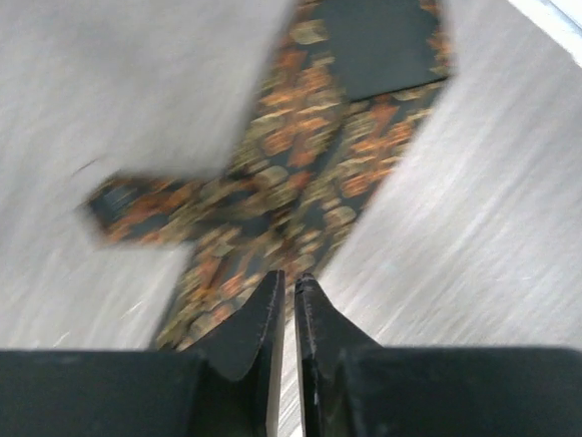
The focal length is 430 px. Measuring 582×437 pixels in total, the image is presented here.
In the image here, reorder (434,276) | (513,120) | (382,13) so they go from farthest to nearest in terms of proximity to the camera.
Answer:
(434,276) → (513,120) → (382,13)

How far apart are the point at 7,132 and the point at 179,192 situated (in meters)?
0.086

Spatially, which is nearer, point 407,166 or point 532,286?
point 407,166

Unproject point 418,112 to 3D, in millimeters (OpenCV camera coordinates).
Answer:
(62, -51, 209)

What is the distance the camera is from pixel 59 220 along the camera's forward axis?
0.228 metres

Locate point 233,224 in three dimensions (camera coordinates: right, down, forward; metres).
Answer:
(-0.030, 0.003, 0.229)

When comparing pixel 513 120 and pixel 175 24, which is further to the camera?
pixel 513 120

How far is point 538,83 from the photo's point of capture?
8.50 inches

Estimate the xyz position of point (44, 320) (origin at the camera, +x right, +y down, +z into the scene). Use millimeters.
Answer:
(-142, 59, 249)

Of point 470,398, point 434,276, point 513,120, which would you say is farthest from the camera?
point 434,276

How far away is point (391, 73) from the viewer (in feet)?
0.670

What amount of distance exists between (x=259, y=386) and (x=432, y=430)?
43mm

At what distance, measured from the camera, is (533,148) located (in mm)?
228

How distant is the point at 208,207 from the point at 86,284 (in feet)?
0.281

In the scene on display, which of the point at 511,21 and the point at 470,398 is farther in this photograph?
the point at 511,21

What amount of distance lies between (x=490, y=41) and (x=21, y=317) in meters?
0.291

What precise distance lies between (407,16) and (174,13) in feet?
0.343

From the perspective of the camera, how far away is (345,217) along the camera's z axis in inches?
8.98

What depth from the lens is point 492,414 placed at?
0.030 metres

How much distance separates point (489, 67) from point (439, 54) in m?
0.029

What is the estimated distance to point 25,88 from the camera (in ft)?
0.667

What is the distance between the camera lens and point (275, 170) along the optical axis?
220mm

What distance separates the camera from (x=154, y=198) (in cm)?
22.0
